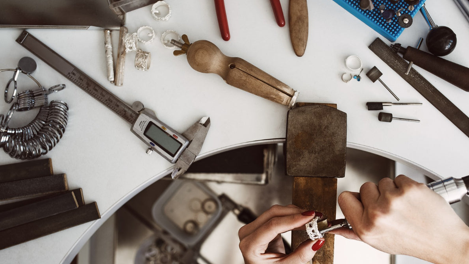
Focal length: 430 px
* **the metal tray at (231, 257) depth:** 24.6 in
* **estimated depth of the digital caliper at (130, 114):** 18.0 in
* **the digital caliper at (130, 114) overall length:** 8.8 in
* **direct distance the metal tray at (231, 257)–the digital caliper at (130, 114):** 10.8 in
